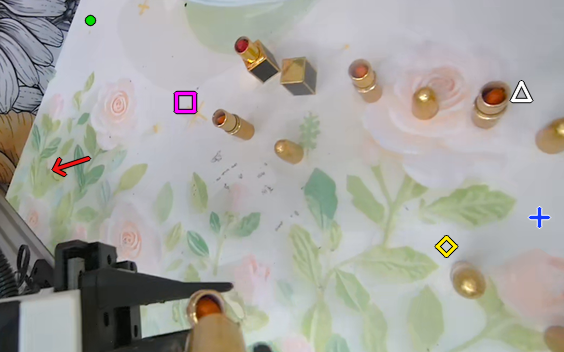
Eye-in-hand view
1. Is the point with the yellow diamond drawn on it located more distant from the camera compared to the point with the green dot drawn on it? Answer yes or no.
no
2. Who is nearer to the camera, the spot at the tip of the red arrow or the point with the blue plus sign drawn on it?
the point with the blue plus sign drawn on it
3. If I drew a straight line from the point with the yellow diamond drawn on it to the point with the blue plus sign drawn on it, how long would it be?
2.5 inches
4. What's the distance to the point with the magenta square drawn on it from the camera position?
16.9 inches
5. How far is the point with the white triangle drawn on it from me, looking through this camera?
12.3 inches
